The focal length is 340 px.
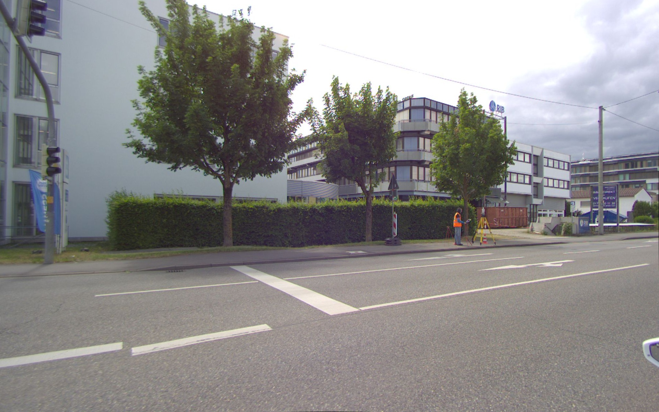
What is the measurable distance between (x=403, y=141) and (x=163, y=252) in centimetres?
3562

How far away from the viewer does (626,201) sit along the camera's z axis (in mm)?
70194

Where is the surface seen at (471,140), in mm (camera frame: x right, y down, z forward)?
(8526, -4021, 20675)

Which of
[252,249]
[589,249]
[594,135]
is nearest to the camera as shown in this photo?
[252,249]

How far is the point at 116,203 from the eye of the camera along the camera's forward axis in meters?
14.9

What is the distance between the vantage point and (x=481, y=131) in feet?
69.9

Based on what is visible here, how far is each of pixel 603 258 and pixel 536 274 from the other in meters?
4.91

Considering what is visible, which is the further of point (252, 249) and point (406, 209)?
point (406, 209)

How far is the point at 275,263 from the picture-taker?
945 centimetres

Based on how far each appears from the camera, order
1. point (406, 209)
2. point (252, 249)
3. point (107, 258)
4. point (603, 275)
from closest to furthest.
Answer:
1. point (603, 275)
2. point (107, 258)
3. point (252, 249)
4. point (406, 209)

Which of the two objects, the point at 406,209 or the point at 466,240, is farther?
the point at 406,209

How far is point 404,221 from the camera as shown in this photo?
67.8ft

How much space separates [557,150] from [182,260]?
73052 millimetres

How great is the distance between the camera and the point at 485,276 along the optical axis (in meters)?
7.32

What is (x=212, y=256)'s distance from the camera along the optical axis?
34.6ft

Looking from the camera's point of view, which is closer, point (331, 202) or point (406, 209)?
point (331, 202)

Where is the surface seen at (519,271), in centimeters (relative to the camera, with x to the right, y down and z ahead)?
(439, 142, 792)

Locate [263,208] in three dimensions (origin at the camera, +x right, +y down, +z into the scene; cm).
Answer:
(-371, 3, 1818)

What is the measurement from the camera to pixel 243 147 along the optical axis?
1355cm

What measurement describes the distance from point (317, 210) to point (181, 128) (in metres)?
8.53

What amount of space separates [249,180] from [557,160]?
66.1 metres

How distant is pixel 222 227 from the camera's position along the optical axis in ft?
47.2

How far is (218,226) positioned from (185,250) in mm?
5787
